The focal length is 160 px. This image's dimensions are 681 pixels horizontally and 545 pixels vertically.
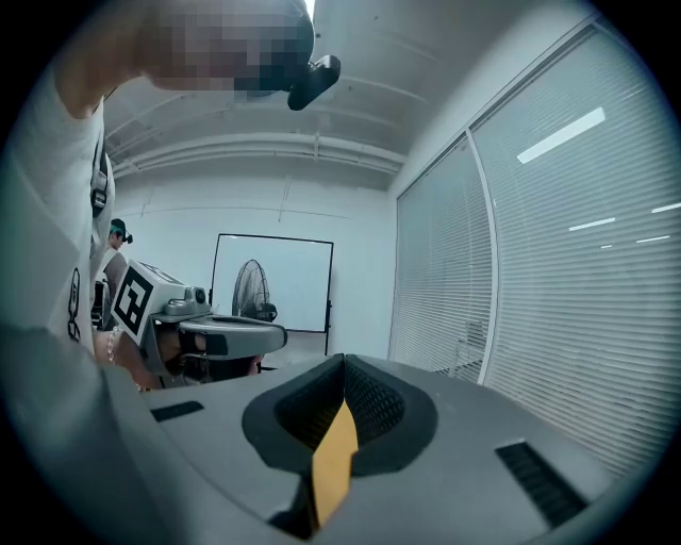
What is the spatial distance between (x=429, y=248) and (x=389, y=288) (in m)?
0.740

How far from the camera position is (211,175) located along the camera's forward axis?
1929mm

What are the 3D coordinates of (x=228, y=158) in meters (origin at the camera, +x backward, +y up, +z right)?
(-2.010, 1.877, -1.903)

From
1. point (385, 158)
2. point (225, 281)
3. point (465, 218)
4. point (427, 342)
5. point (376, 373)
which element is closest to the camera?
point (376, 373)

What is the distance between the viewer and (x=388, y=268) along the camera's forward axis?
1.957 metres

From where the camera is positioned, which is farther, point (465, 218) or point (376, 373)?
point (465, 218)

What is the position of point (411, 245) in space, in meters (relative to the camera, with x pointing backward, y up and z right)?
(-1.543, 0.260, 0.688)

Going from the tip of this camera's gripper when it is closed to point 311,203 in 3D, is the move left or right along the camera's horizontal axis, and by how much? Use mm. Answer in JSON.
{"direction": "left", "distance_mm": 433}

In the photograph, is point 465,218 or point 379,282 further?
point 379,282

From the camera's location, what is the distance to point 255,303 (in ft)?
4.414

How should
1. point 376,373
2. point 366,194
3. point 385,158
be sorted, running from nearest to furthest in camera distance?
point 376,373
point 385,158
point 366,194

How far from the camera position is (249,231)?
191.5 cm

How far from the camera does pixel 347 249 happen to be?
6.698 feet

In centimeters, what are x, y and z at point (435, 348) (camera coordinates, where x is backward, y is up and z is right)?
(-102.7, -57.1, 68.3)

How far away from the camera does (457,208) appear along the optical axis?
3.200 feet

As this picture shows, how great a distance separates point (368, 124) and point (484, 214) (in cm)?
216.2

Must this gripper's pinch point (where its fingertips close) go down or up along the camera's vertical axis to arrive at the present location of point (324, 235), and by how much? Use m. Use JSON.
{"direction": "up", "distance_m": 0.511}

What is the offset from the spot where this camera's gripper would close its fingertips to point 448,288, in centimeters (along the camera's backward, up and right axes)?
(-90.8, -7.3, 74.9)

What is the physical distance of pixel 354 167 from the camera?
2.303 m

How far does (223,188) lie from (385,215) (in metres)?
2.453

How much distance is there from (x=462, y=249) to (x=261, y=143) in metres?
2.532

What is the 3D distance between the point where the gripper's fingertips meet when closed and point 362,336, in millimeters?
1854

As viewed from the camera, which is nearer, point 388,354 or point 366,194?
point 388,354

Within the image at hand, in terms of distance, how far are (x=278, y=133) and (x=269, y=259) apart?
163.2 centimetres

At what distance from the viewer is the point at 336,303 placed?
6.049 feet

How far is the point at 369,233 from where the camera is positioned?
2140 millimetres

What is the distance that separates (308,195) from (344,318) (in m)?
1.730
